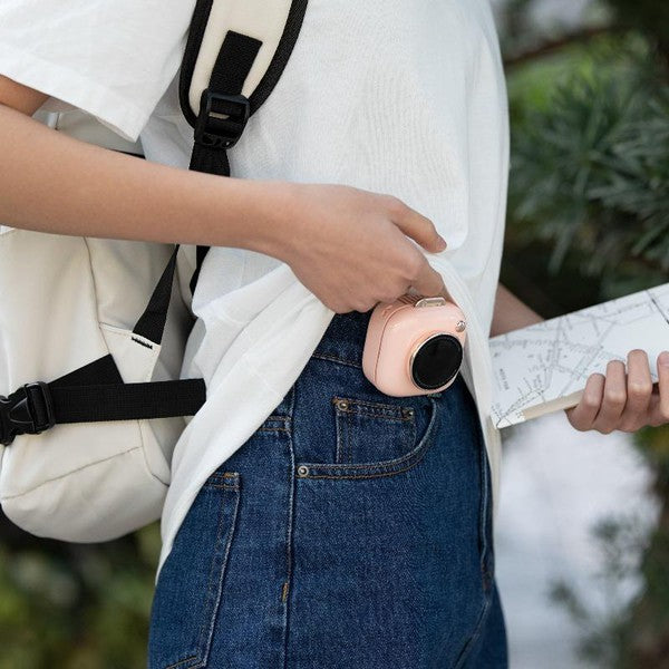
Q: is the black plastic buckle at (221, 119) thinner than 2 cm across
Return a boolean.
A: false
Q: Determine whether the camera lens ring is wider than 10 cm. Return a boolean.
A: false
